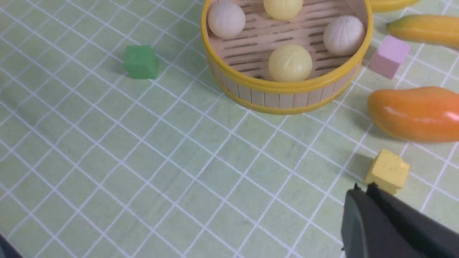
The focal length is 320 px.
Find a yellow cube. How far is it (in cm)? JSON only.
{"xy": [387, 171], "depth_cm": 36.1}
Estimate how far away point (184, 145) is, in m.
0.444
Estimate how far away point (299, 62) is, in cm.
39.7
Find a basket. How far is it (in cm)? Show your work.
Location: (287, 86)
Edge pixels: (207, 57), (363, 57)
Apparent span = 363 - 207 = 156 px
Actual span: about 19.4 cm
Distance from the camera = focal length * actual span / apparent span = 320 * 19.4 / 156 = 39.8 cm
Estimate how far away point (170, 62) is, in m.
0.507
